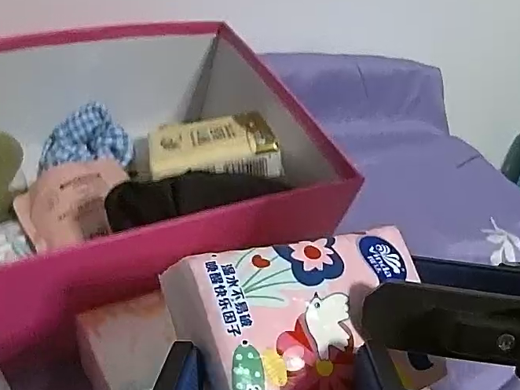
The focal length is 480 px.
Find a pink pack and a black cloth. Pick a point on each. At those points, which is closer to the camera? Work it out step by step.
Pink pack: pixel (268, 317), depth ≈ 11.8 cm
Black cloth: pixel (137, 204), depth ≈ 21.5 cm
Comparison: 11.8 < 21.5
Answer: pink pack
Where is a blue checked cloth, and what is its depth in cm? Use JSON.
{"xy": [89, 136], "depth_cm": 32.1}
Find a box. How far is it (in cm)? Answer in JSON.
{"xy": [154, 75], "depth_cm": 33.9}
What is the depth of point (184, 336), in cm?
12.3
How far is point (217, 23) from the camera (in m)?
0.332
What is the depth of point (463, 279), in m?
0.154
